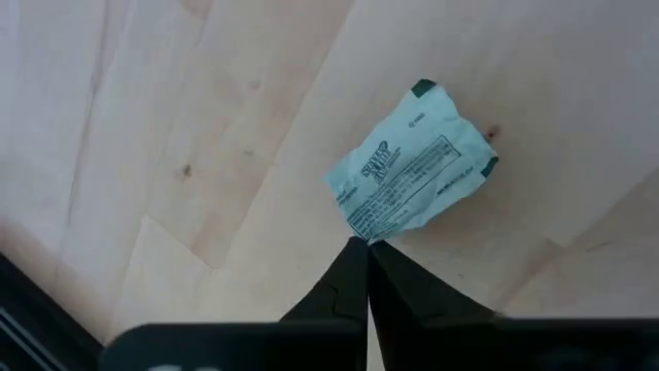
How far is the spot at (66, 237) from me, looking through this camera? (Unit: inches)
The camera is 8.0 in from the spot at (66, 237).
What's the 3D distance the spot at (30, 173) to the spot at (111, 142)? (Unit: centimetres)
Close to 8.0 cm.
